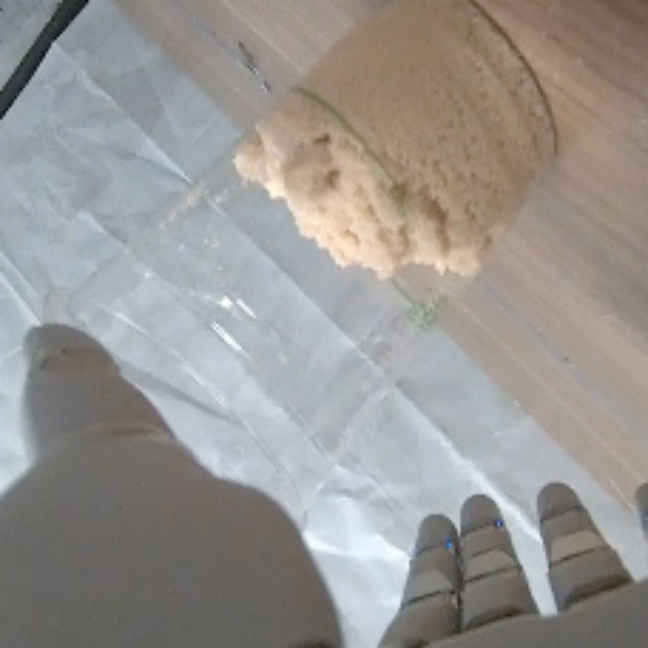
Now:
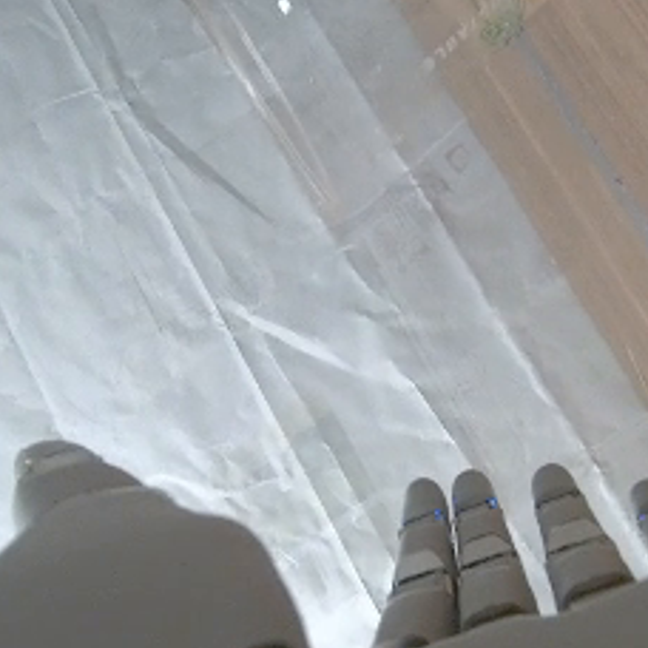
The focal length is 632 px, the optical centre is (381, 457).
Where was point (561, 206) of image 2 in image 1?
[512, 365]
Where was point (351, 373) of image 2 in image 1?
[340, 555]
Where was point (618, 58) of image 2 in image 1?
[543, 276]
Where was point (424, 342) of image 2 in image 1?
[407, 508]
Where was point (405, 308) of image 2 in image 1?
[381, 478]
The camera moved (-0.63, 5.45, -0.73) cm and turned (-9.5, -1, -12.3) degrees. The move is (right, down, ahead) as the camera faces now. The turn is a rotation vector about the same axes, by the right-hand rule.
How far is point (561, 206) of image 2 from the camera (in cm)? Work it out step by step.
Match in image 1: (512, 365)
Lens distortion: small, but non-square pixels can throw off triangulation
Depth ≈ 47.7 cm
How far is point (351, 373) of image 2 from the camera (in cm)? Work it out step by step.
Match in image 1: (340, 555)
Lens distortion: small, but non-square pixels can throw off triangulation
Depth ≈ 65.3 cm
